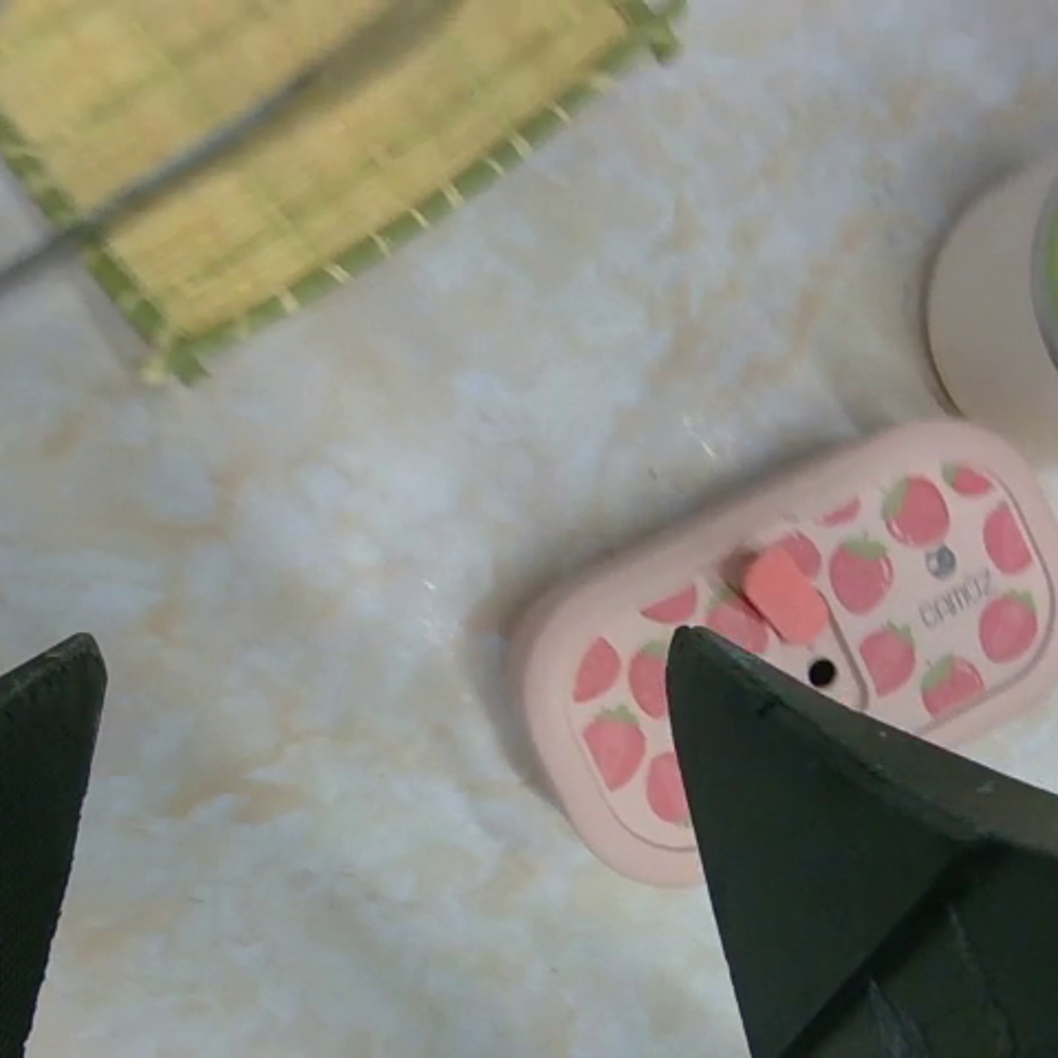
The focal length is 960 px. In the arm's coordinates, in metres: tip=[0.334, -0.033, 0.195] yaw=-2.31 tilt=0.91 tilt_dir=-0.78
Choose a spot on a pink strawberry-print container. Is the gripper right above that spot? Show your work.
Pink strawberry-print container: at (909, 519)
Spot straight below the gripper: (360, 605)
Offset right in the image ≈ 0.175 m
Offset up in the image ≈ 0.029 m
Image right, in the arm's axes = (cos(yaw), sin(yaw)) = (cos(-2.31), sin(-2.31)) = (-0.674, -0.739)
Image up, in the arm's axes = (-sin(yaw), cos(yaw)) = (0.739, -0.674)
Move = offset right × image right + offset up × image up = 0.175 × (-0.674, -0.739) + 0.029 × (0.739, -0.674) = (-0.097, -0.149) m
Target = tip + move = (0.334, -0.033) + (-0.097, -0.149) = (0.237, -0.182) m
Distance to move = √((-0.097)² + (-0.149)²) = 0.178 m
Lined up (within 0.02 m)? 0.178 ≥ 0.02, so no
